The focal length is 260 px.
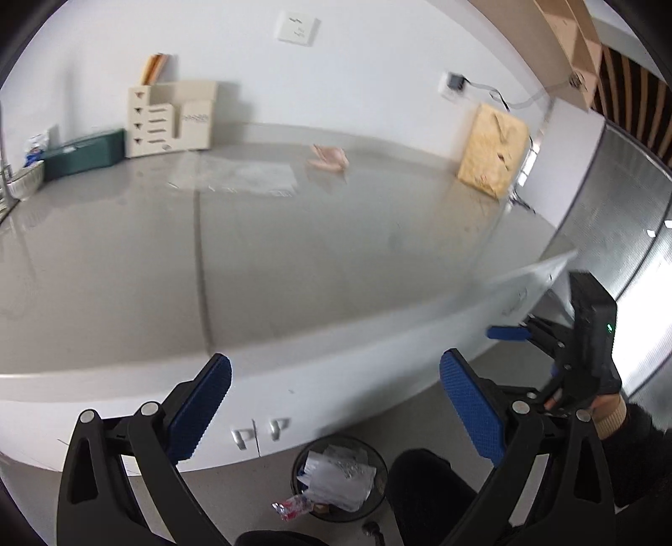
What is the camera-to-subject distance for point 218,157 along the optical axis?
0.46 metres

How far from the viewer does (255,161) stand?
1.521 feet

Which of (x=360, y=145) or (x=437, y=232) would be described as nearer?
(x=437, y=232)

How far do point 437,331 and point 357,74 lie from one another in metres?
0.69

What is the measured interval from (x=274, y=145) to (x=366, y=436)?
3.363ft

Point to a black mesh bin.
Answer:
(339, 479)

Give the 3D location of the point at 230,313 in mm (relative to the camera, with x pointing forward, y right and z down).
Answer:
(181, -78, 26)

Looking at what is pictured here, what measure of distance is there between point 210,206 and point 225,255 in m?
0.11

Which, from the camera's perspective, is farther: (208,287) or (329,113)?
(329,113)

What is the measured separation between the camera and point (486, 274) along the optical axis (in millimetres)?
324

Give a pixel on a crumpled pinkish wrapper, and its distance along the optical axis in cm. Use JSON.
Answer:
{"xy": [329, 158], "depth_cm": 50.7}

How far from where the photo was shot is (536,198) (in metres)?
2.17

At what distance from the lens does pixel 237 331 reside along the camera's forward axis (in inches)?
6.76

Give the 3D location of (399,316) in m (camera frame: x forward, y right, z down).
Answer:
(0.242, 0.061, 0.036)

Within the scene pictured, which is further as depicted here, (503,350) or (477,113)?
(503,350)

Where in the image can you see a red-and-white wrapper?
(292, 505)

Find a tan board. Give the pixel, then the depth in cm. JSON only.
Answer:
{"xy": [494, 149], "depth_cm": 75.2}

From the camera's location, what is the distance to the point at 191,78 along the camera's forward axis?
402mm

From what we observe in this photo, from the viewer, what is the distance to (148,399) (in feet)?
0.53

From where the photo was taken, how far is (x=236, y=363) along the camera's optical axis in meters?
0.18

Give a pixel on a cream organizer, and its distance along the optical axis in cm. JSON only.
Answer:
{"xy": [174, 120], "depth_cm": 39.8}

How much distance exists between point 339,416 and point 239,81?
867mm

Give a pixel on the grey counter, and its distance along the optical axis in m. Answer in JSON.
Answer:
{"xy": [336, 252], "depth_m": 0.273}
